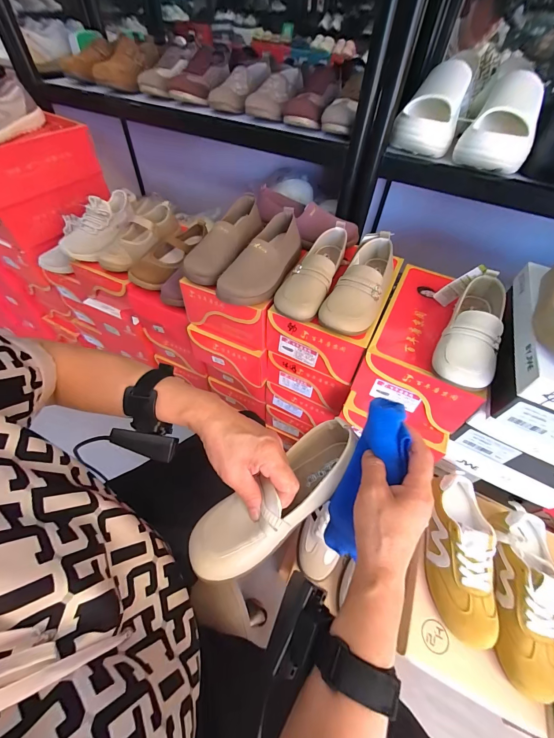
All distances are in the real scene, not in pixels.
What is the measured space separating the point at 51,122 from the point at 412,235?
39.53 inches

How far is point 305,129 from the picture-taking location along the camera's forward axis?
61.1 centimetres

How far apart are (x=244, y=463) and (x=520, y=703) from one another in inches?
21.21

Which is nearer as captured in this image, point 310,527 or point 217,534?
point 217,534

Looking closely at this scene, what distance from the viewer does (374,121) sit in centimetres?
52.8

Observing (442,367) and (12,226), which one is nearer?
(442,367)

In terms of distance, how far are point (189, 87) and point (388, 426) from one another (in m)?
0.880

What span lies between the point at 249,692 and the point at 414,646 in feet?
0.867

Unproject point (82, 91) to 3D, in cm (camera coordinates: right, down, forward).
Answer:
(-51.1, -73.1, 75.6)

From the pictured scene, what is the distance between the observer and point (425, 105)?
20.03 inches

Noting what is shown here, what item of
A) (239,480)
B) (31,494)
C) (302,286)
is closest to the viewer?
(31,494)

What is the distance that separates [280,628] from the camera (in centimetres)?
26.2

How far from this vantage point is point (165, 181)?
112.3 cm

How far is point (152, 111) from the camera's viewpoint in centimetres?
71.2

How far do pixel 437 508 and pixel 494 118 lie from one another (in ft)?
2.168

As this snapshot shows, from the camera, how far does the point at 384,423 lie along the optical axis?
30.8 cm

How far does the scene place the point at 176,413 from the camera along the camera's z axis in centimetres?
31.5

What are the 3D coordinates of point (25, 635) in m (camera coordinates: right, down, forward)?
(-0.133, 0.141, 0.164)

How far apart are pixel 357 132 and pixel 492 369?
1.618 feet

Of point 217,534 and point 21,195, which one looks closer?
point 217,534

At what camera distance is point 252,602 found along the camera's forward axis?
761 mm

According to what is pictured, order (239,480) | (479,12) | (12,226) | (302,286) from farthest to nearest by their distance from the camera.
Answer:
(479,12) → (12,226) → (302,286) → (239,480)

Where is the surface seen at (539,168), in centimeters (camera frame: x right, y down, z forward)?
(43.8, -33.4, 47.8)
